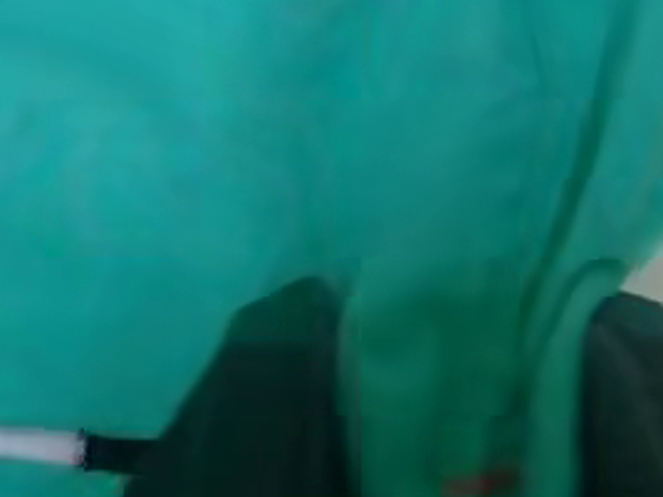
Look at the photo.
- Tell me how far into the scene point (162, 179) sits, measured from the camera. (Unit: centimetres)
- The camera sees point (162, 179) at a depth of 10.8 centimetres.
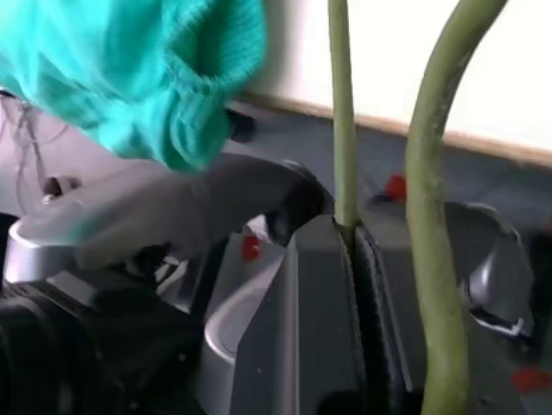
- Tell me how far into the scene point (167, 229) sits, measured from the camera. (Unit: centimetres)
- The camera sees point (167, 229) at a depth of 50.1 centimetres.
